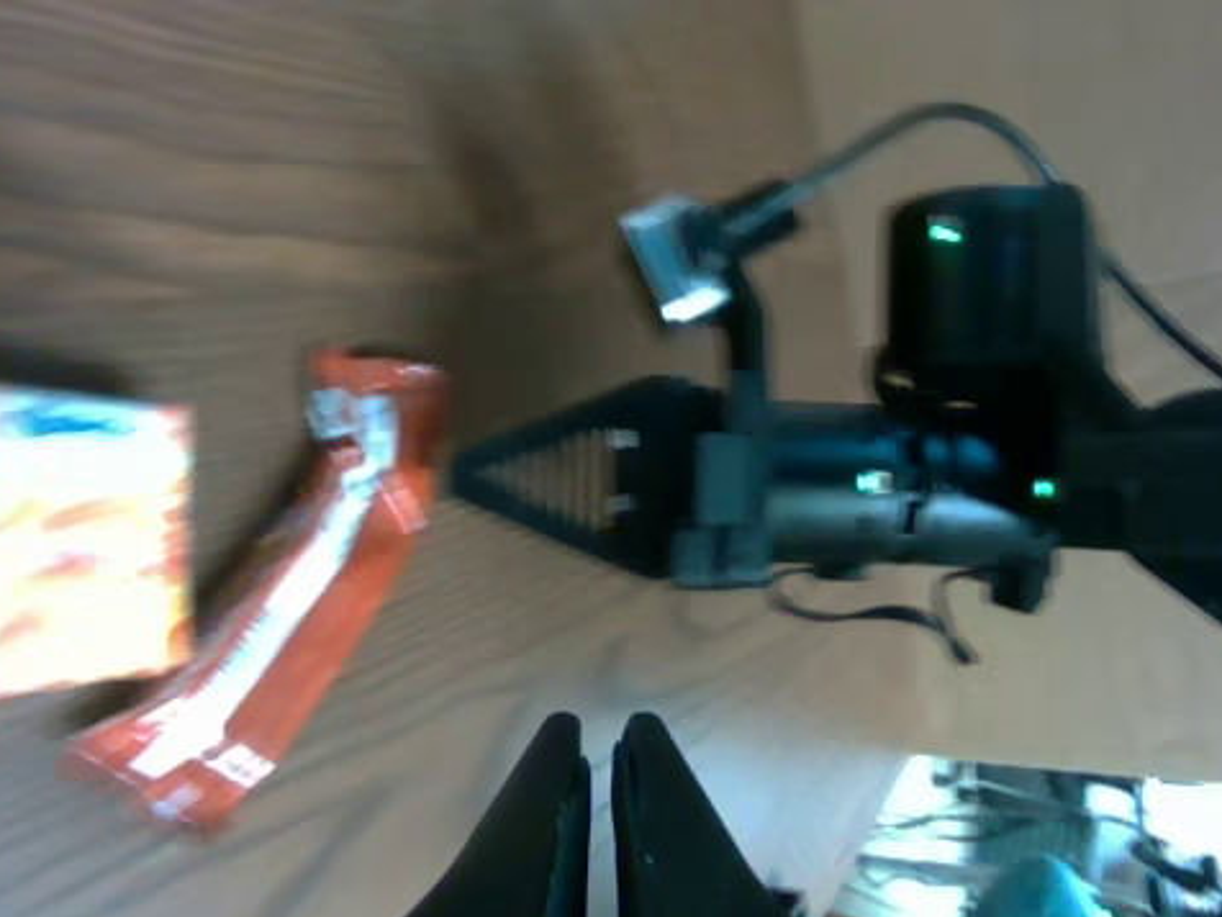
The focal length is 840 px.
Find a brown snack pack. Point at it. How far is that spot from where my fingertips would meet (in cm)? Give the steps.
Where the fingertips would meet: at (585, 757), depth ≈ 9.5 cm
Brown snack pack: at (191, 748), depth ≈ 23.2 cm
Ahead = object depth − fingertip depth = 23.2 − 9.5 = 13.7 cm
Right of the fingertips ≈ -11.2 cm
Down from the fingertips ≈ 4.6 cm
Straight-line distance = √(ahead² + right² + down²) = √(13.7² + (-11.2)² + 4.6²) = 18.3 cm
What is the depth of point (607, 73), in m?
0.469
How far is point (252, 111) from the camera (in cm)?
28.4
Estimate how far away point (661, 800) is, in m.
0.072
